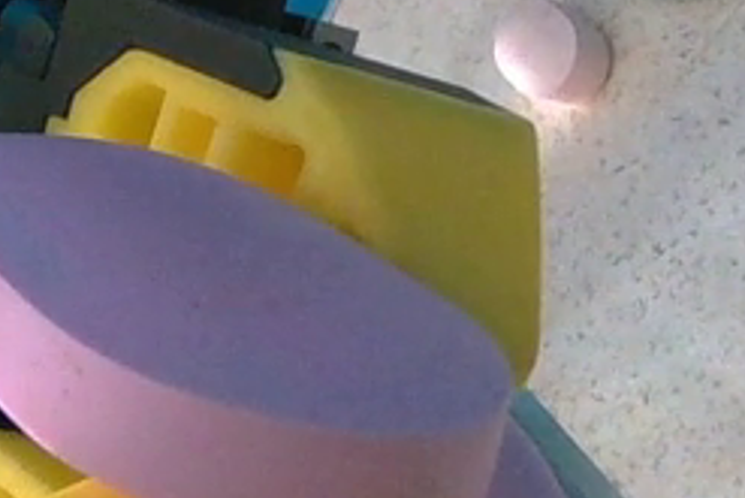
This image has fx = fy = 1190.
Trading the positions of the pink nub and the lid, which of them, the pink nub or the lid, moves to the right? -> the lid
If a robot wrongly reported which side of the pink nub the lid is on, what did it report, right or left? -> right
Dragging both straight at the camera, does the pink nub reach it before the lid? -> no
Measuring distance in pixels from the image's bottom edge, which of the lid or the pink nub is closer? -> the lid
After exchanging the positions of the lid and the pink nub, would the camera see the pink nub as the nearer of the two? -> yes
